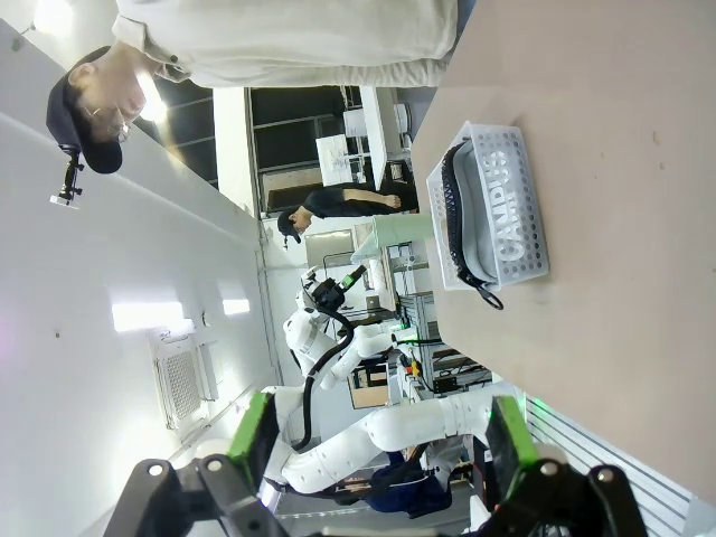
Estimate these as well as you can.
> Need depth of the basket located at (526,224) from the camera.
Options: 0.49 meters | 0.33 meters
0.49 meters
> Can you tell me whether the point at (318,104) or the point at (33,294) is closer to the camera?
Options: the point at (33,294) | the point at (318,104)
the point at (33,294)
> Is the point at (152,244) further away from the camera than the point at (104,181)?
Options: Yes | No
Yes
> Is the point at (161,396) more distant from the camera than 2.1 meters?
Options: No | Yes
Yes
> Between the basket located at (526,224) and the point at (161,396), what's the distance?
Options: 5.83 meters | 3.54 meters
3.54 meters
